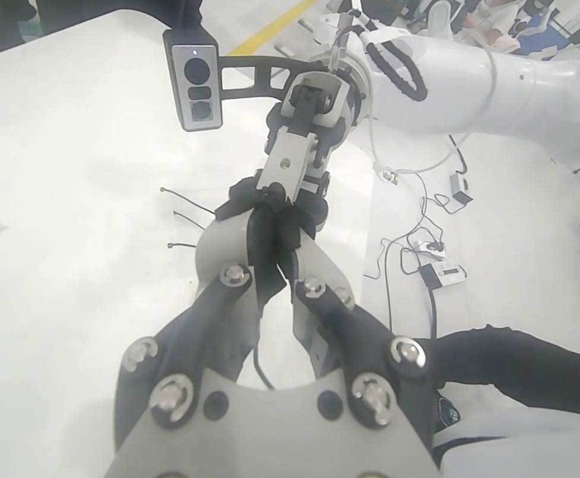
<question>Quick check: how far is pixel 276,385 from pixel 85,94? Use millimetres. No need to be exact.</question>
<answer>about 458 millimeters</answer>
<question>Determine whether pixel 125,317 is positioned at a distance of less than 600 millimeters from the camera.</question>
<answer>yes</answer>
<question>Estimate how far pixel 32,218 lies from pixel 253,284 in the physical scene. Use millimetres. No need to be exact.</question>
<answer>about 312 millimeters</answer>
<question>Depth reading at pixel 262,44? Use millimetres. No need to be exact.</question>
<answer>about 1822 millimeters</answer>
<question>At what distance from the camera does pixel 85,94 appear? Use millimetres. No need to be exact.</question>
<answer>about 346 millimeters</answer>
<question>So how far away from us is pixel 479,4 in this picture? Use millimetres. No need to be exact.</question>
<answer>about 1965 millimeters</answer>
